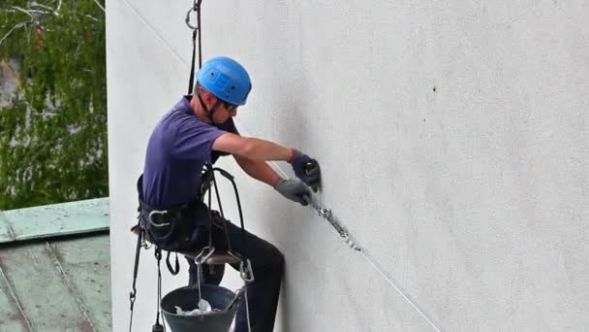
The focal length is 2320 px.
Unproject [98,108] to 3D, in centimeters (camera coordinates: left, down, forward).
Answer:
(312, -92, 3697)

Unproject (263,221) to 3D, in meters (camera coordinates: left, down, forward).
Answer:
(0.15, 0.28, 11.71)

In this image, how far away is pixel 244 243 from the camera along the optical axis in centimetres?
1104

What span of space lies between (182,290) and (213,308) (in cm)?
17

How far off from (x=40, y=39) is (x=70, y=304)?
662 inches

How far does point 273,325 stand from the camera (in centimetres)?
1147

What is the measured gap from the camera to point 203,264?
485 inches

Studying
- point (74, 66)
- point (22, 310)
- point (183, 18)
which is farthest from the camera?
point (74, 66)

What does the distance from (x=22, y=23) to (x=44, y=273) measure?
15784mm

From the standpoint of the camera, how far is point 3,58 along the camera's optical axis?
3647cm

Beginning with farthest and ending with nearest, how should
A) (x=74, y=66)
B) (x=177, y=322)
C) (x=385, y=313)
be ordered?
1. (x=74, y=66)
2. (x=177, y=322)
3. (x=385, y=313)

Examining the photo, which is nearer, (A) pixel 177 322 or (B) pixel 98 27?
(A) pixel 177 322

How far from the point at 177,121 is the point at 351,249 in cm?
144

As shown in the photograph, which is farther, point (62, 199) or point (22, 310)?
point (62, 199)

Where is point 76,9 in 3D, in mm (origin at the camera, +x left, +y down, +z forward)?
(3467, -2483, 36875)

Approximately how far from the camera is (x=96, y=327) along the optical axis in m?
19.4

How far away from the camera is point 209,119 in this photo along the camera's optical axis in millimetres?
10633

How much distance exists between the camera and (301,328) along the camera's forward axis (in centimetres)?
1080

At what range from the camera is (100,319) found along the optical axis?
19766mm

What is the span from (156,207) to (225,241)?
392 millimetres

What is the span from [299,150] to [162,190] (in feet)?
3.08

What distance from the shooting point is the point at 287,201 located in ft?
35.6

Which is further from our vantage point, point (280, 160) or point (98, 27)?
point (98, 27)
